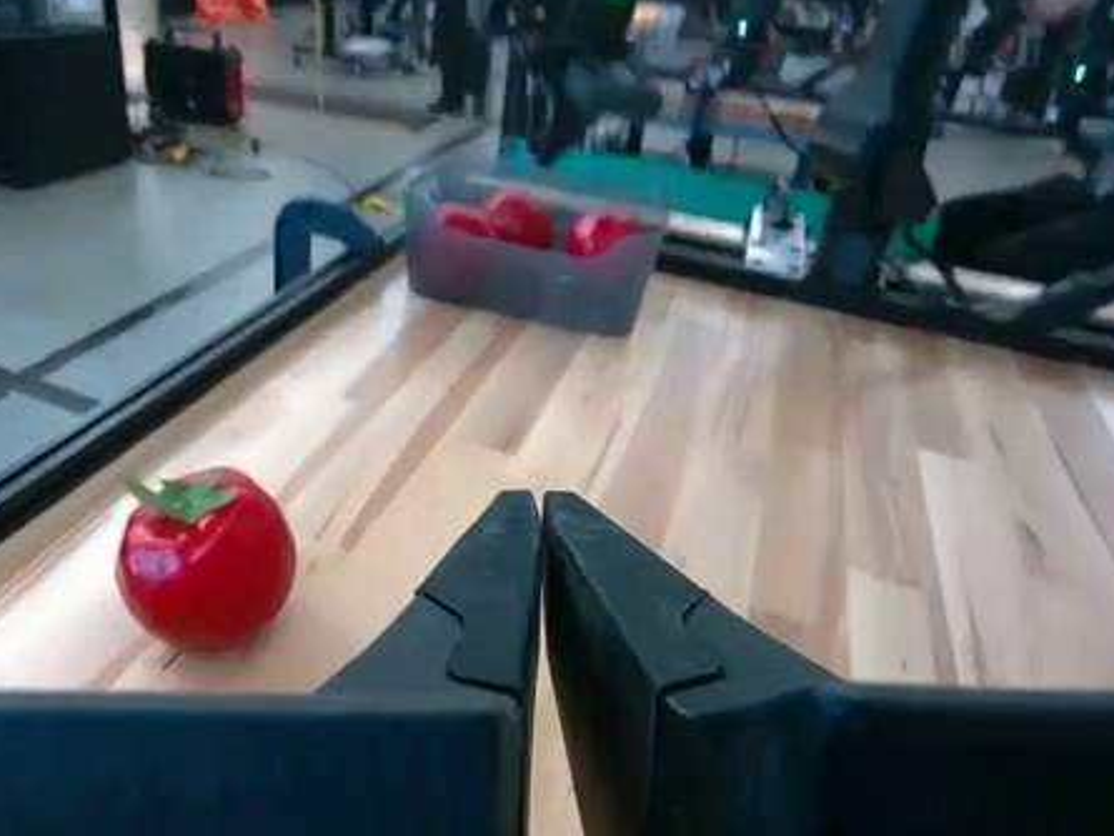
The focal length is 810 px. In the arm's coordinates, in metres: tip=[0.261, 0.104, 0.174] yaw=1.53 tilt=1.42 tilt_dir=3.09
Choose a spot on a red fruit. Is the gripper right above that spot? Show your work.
Red fruit: pixel (204, 556)
Spot straight below the gripper: below the picture
Error right in the picture ≈ -0.097 m
Error up in the picture ≈ 0.139 m
Picture right, in the arm's axes = (cos(yaw), sin(yaw)) = (cos(1.53), sin(1.53)) = (0.041, 0.999)
Picture up, in the arm's axes = (-sin(yaw), cos(yaw)) = (-0.999, 0.041)
Move = error right × picture right + error up × picture up = -0.097 × (0.041, 0.999) + 0.139 × (-0.999, 0.041) = (-0.143, -0.091) m
Goal = tip + move = (0.261, 0.104) + (-0.143, -0.091) = (0.118, 0.013) m
Length of the move = √((-0.143)² + (-0.091)²) = 0.169 m
Lined up (within 0.02 m)? 0.169 ≥ 0.02, so no
